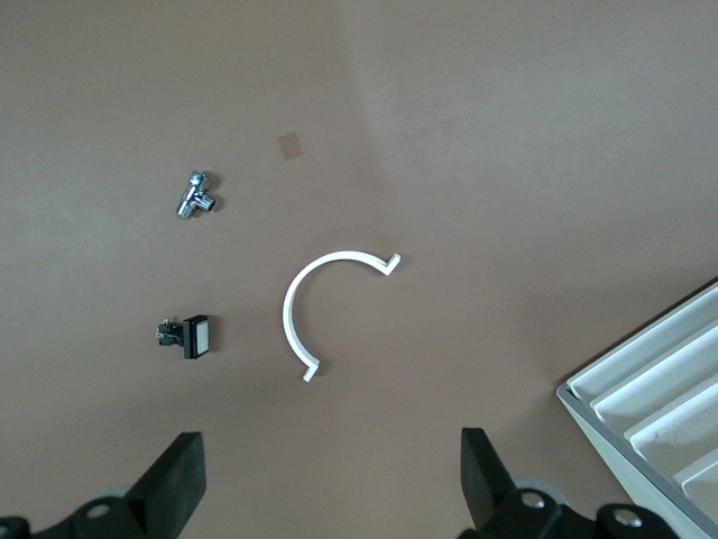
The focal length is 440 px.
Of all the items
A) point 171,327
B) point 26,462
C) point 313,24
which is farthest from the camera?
point 26,462

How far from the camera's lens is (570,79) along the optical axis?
20.72 inches

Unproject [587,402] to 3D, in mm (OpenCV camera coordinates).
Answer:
(278, 159, 535)

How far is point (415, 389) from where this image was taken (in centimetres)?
57.8

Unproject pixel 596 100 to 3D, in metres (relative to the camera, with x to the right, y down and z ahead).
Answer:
(0.287, -0.213, 0.529)

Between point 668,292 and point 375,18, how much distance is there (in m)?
0.506

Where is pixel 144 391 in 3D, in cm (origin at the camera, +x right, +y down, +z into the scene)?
(-29.4, 15.8, 58.2)

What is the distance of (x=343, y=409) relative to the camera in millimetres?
583

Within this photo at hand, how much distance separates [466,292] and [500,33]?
31.8cm

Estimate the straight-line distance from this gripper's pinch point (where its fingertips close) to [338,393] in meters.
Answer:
0.427

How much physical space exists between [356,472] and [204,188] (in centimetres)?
42.7

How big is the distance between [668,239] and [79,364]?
2.583 feet

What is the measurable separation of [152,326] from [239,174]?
0.231 meters

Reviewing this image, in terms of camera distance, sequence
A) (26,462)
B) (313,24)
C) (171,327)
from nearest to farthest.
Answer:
1. (313,24)
2. (171,327)
3. (26,462)

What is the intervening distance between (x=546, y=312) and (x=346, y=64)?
1.319 feet

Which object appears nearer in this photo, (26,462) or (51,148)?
(51,148)

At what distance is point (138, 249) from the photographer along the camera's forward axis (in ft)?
1.828

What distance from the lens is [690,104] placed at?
528 mm

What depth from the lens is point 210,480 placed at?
0.595 meters

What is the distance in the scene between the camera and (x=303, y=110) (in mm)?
533

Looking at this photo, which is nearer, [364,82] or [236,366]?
[364,82]

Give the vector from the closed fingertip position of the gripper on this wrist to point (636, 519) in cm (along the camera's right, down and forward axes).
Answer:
(7.0, -0.9, -7.1)

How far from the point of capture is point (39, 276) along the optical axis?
0.563 metres

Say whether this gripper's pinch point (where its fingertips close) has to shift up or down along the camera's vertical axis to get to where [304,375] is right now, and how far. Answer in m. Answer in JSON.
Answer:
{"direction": "down", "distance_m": 0.069}

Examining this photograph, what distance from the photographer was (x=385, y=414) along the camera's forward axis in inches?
22.95

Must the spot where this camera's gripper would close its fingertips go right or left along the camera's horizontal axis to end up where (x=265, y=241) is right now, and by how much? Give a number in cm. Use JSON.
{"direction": "left", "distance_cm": 11.4}

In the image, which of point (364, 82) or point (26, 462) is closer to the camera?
point (364, 82)
